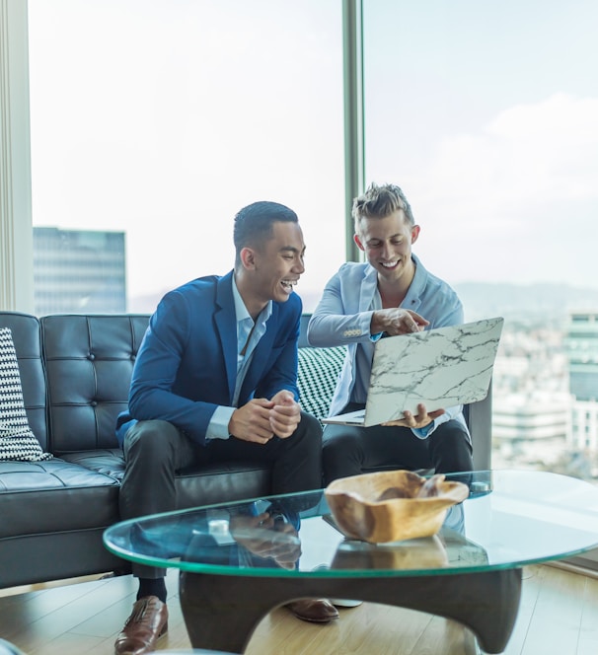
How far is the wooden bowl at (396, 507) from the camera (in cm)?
138.2
